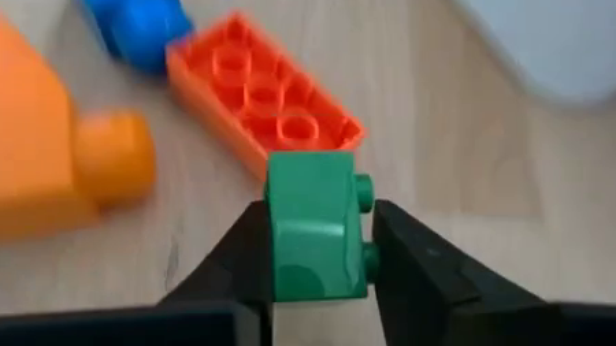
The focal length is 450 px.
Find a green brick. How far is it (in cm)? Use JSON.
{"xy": [318, 193], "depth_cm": 9.7}
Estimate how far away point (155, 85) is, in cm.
16.7
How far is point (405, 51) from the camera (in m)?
0.186
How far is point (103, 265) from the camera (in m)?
0.136
